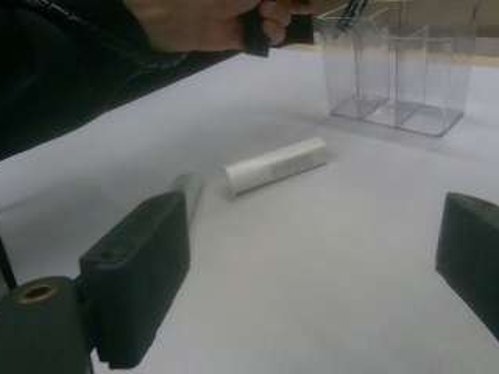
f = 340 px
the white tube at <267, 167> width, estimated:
2.2 cm
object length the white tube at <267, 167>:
8.8 cm
